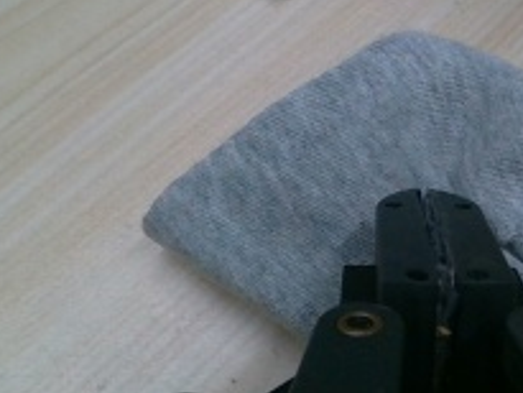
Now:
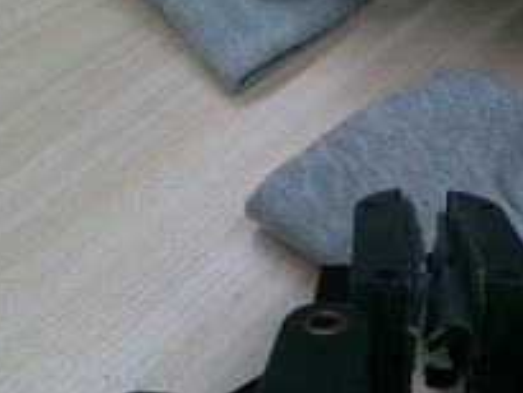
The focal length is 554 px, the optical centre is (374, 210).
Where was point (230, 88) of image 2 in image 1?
moved
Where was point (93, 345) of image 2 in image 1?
out of view
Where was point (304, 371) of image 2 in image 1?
on the gripper
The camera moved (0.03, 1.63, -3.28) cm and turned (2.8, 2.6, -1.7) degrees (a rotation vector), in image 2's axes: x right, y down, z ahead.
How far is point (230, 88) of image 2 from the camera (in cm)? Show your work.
In image 1: it moved, so can't triangulate
Depth by eye: about 16.8 cm
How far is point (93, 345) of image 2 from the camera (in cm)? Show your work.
In image 1: out of view, so can't triangulate
Depth by eye: about 12.8 cm
